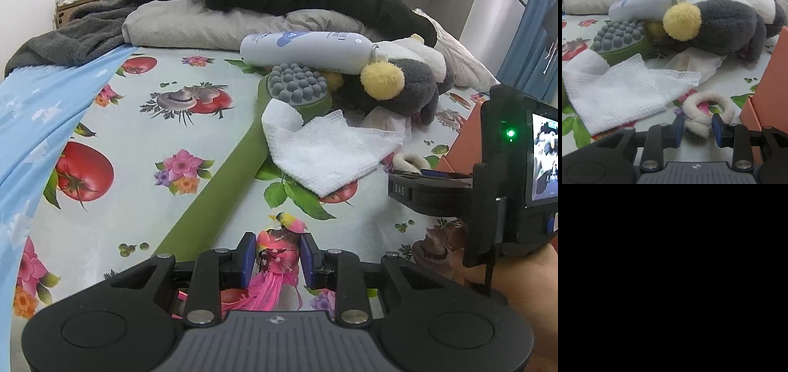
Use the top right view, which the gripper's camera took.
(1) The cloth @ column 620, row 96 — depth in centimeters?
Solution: The camera is 18.6cm from the cloth @ column 620, row 96.
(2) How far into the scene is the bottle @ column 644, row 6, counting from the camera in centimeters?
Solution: 22.2cm, roughly.
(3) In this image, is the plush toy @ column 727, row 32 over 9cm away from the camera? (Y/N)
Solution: Y
